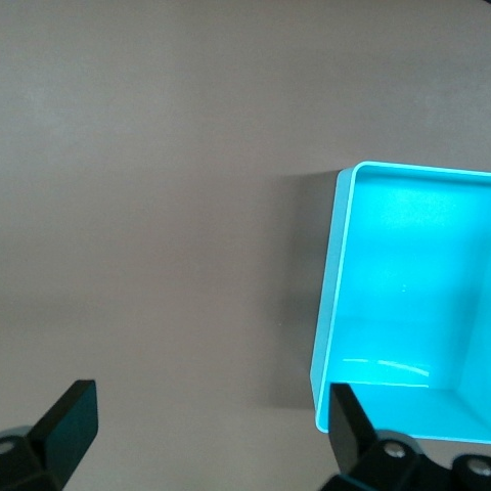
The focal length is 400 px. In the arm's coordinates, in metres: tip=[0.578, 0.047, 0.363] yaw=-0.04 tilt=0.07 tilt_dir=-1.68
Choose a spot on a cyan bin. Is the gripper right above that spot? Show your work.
Cyan bin: pixel (335, 277)
Spot straight below the gripper: (233, 240)
Gap right in the image ≈ 0.115 m
Gap up in the image ≈ -0.028 m
Image right, in the arm's axes = (cos(yaw), sin(yaw)) = (cos(-0.04), sin(-0.04)) = (0.999, -0.040)
Image up, in the arm's axes = (-sin(yaw), cos(yaw)) = (0.040, 0.999)
Move = gap right × image right + gap up × image up = 0.115 × (0.999, -0.040) + (-0.028) × (0.040, 0.999) = (0.114, -0.033) m
Target = tip + move = (0.578, 0.047) + (0.114, -0.033) = (0.692, 0.014) m
Distance to move = √(0.114² + (-0.033)²) = 0.119 m
Lined up (within 0.02 m)? 0.119 ≥ 0.02, so no
